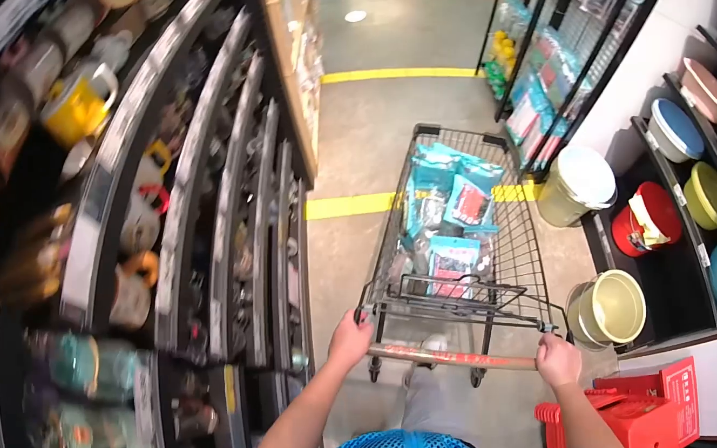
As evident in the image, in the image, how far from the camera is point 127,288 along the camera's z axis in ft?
1.238

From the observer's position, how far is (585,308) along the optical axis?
3.786 ft

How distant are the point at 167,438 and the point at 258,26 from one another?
1071 millimetres

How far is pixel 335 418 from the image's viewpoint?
1.240m

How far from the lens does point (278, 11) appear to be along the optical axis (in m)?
0.925

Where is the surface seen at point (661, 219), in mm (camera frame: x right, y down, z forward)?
(1444, -68, 1097)

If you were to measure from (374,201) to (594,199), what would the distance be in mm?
1092

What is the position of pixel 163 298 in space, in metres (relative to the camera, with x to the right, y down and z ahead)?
(-0.286, 0.098, 0.411)

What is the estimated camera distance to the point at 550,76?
1.249 metres

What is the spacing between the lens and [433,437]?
369mm

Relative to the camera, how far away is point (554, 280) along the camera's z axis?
1.503 metres

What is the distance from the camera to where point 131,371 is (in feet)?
1.063

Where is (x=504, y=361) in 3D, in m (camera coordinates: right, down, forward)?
(0.269, 0.256, 0.536)

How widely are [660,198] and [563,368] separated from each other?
4.411 ft

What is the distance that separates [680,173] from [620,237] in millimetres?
527

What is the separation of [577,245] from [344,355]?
1610 millimetres

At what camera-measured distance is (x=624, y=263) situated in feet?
4.363

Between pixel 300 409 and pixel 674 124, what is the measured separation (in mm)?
1576
